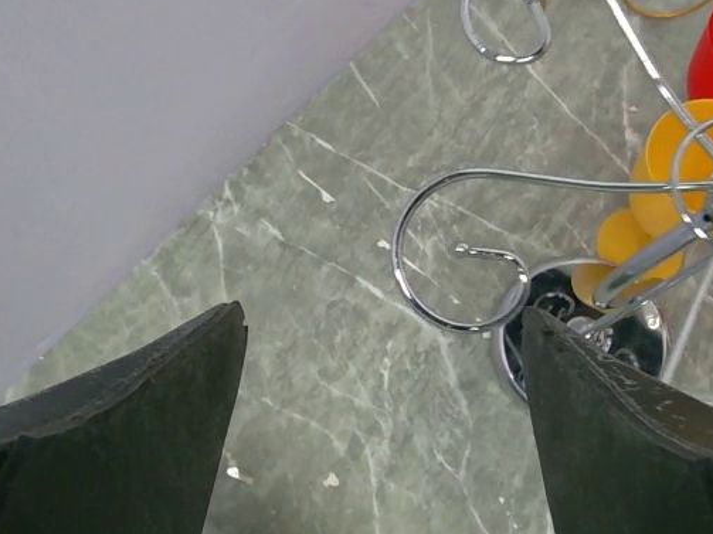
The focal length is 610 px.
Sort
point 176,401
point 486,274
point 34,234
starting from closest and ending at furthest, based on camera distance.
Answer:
point 176,401, point 34,234, point 486,274

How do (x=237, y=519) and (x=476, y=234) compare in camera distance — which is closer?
(x=237, y=519)

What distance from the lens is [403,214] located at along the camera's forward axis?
53.5cm

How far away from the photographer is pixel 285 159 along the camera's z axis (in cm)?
60.4

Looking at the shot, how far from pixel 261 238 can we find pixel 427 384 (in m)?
0.20

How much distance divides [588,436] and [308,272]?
0.48 metres

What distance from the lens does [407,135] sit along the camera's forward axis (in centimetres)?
59.3

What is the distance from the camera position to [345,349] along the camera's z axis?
53.6cm

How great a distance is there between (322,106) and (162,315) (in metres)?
0.25

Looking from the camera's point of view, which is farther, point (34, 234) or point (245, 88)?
point (245, 88)

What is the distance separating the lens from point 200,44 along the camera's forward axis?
48.6 centimetres

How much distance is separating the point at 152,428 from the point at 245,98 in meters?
0.50

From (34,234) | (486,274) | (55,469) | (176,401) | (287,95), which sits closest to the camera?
(55,469)

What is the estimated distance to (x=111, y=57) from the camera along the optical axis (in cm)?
43.6

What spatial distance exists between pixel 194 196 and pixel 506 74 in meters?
0.33

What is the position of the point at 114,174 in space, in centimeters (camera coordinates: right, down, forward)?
(-19.4, -7.5, 50.8)

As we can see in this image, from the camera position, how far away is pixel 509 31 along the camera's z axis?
615mm

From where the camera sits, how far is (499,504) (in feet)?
1.57

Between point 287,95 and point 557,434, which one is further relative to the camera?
point 287,95

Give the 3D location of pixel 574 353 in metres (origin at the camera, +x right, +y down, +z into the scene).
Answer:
(0.039, 0.015, 0.107)

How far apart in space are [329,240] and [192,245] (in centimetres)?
13.1

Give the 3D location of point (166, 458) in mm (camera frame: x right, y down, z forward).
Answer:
(-31, 32, 105)

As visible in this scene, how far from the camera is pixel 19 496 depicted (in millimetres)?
67
